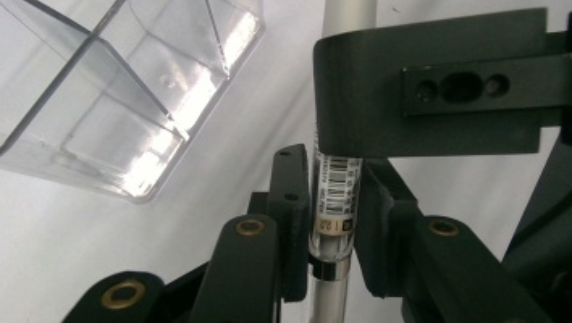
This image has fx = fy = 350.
> For this image, determine the depth of the spot at (46,57). Report lengths in inches. Reply in plain English.
Estimated at 8 inches.
> Compare the spot at (165,28) with the spot at (138,141): which one is closer to the camera? Reply in plain English.
It looks like the spot at (165,28) is nearer.
> What is the depth value of the spot at (543,257)? Report lengths in inches. Reply in plain English.
Somewhere near 9 inches.
> Along the viewing direction, how far away is the spot at (54,215)? Report lengths in inches. Reply in plain English.
7 inches from the camera.
> Of the two, the spot at (338,62) and the spot at (149,260), which one is farther back? Reply in plain English.
That's the spot at (149,260).
> How far is the spot at (149,260) to the spot at (54,215)? Report lengths in inches. Reply in plain English.
About 2 inches, straight-line.
